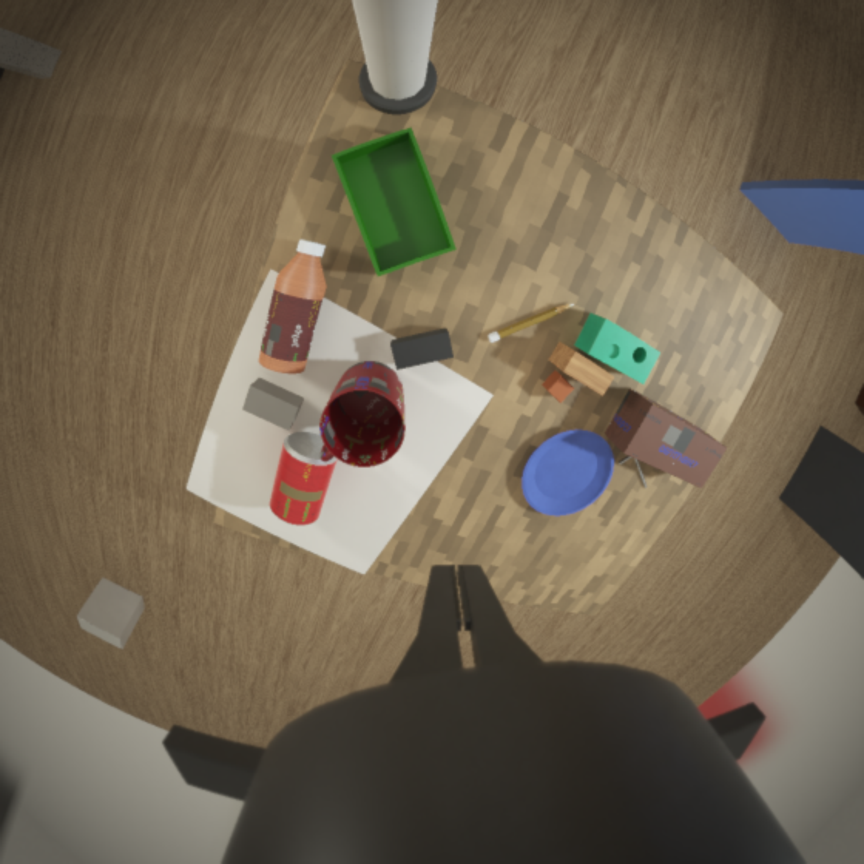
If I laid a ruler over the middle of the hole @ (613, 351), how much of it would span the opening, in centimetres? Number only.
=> 1.9
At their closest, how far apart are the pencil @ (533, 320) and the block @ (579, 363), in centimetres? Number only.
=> 3.6
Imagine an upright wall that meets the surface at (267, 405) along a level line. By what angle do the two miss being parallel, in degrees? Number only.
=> 89
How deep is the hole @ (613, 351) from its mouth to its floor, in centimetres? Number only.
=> 0.5
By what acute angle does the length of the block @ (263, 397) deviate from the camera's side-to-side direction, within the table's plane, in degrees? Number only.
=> 28
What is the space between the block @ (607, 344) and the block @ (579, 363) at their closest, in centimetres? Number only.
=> 0.6
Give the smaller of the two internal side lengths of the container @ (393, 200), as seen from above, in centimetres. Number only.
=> 8.2
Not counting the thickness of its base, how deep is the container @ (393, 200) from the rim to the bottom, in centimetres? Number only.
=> 3.6
